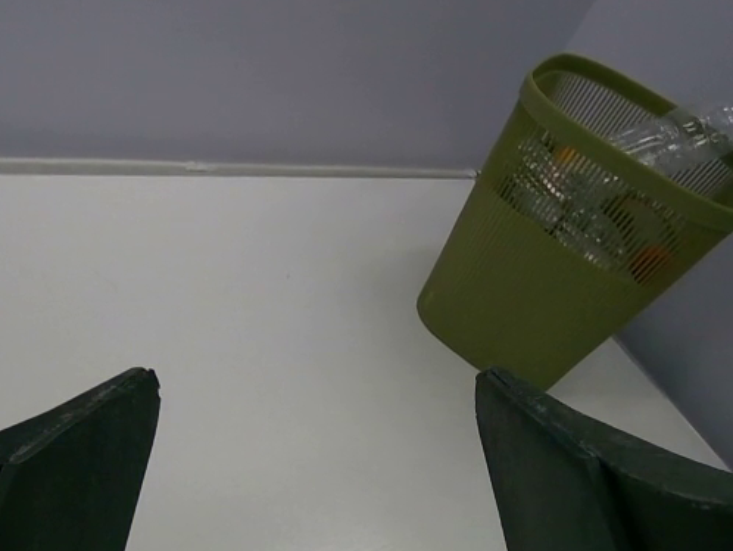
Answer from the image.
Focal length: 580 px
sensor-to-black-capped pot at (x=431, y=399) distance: No black-capped pot visible
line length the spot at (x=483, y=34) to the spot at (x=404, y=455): 622 millimeters
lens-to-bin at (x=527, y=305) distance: 599 millimeters
